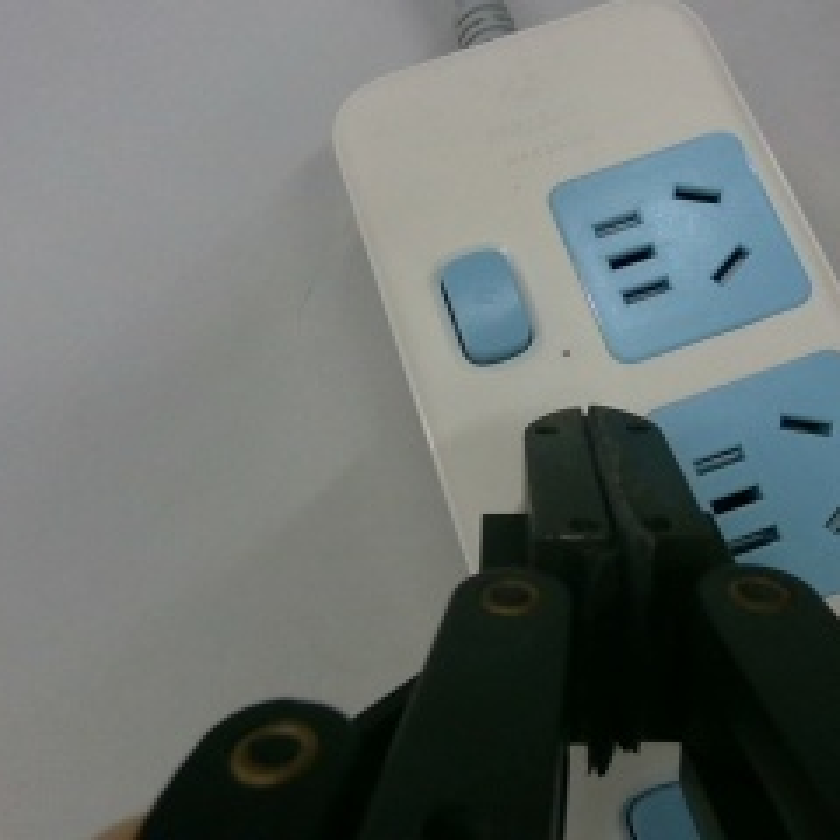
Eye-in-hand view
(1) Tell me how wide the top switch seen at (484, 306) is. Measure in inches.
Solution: 0.5 in
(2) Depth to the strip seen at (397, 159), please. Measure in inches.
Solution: Roughly 5.3 in from the viewpoint.
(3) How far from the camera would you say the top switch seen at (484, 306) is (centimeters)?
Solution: The top switch seen at (484, 306) sits about 12.3 cm away.
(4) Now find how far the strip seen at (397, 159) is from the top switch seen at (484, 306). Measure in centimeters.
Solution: That's roughly 3.4 cm.
